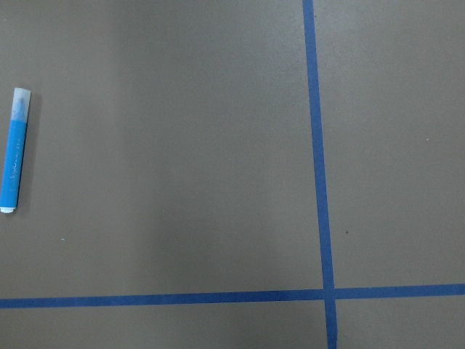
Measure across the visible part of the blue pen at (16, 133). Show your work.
Actual size ≈ 13.3 cm
Endpoints: (7, 212), (22, 89)
Size in the image = √((22 − 7)² + (212 − 89)²) = 124 px
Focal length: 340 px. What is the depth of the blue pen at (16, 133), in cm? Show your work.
Depth = focal length × actual size ÷ size in the image = 340 × 13.3 ÷ 124 = 36.5 cm
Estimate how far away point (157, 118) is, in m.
0.349
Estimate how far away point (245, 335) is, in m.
0.324
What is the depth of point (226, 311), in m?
0.328
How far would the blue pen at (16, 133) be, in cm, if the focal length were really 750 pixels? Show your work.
Depth = focal length × actual size ÷ size in the image = 750 × 13.3 ÷ 124 = 80.4 cm
